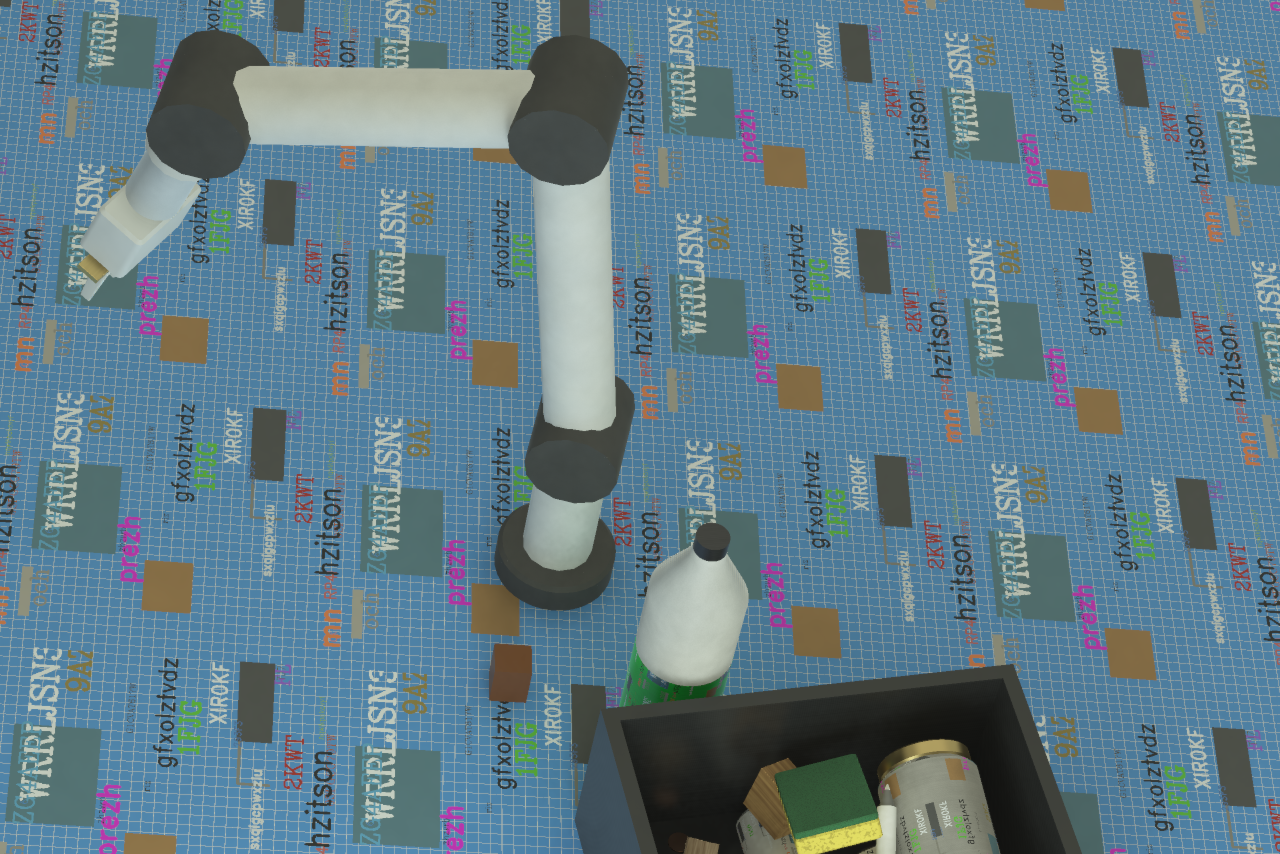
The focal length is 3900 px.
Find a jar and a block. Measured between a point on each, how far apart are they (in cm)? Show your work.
Jar: pixel (937, 799), depth ≈ 335.7 cm
Block: pixel (510, 673), depth ≈ 353.4 cm
Offset in the image plane ≈ 38.6 cm
Depth offset = 353.4 - 335.7 = 17.7 cm
Distance = √(offset in the image plane² + depth offset²) = √(38.6² + 17.7²) = 42.5 cm
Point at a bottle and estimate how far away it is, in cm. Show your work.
Pixel: (688, 624)
Edge pixels: (643, 608), (739, 632)
Span in the image = √((739 - 643)² + (632 - 608)²) = 99 px
Actual span ≈ 8.6 cm
Distance = focal length × actual span / span in the image = 3900 × 8.6 / 99 = 338.8 cm
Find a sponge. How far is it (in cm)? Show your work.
Pixel: (828, 805)
Edge pixels: (785, 816), (870, 794)
Span in the image = √((870 - 785)² + (816 - 794)²) = 88 px
Actual span ≈ 7.5 cm
Distance = focal length × actual span / span in the image = 3900 × 7.5 / 88 = 332.4 cm
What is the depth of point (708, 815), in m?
3.51
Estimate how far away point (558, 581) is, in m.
3.62
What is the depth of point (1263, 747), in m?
3.66
